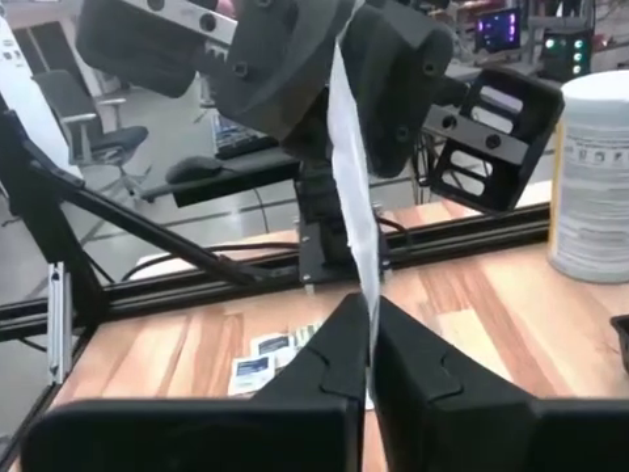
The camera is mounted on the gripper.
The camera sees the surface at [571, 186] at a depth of 44.7 centimeters.
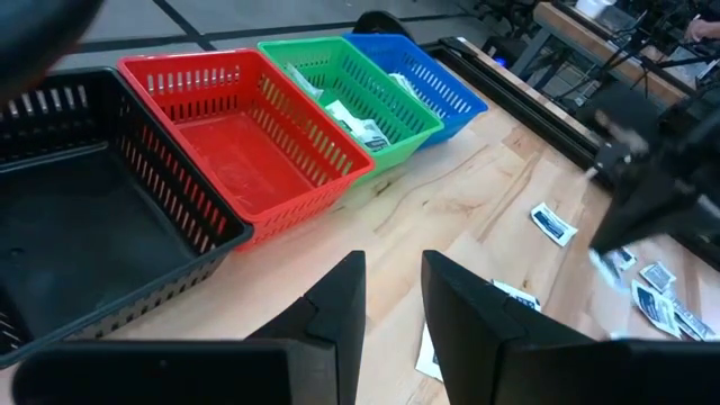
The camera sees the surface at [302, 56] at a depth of 35.8 centimeters.
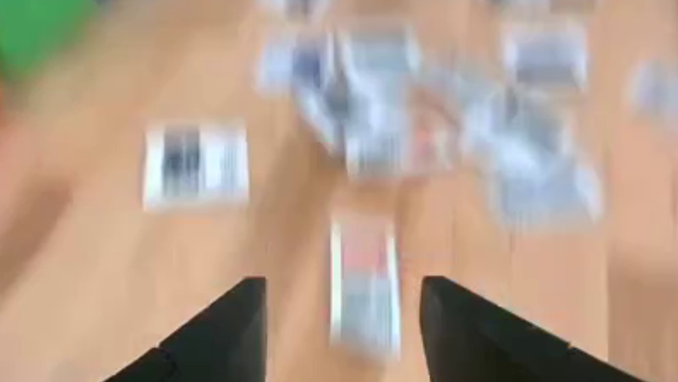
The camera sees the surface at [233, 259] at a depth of 26.3 centimeters.
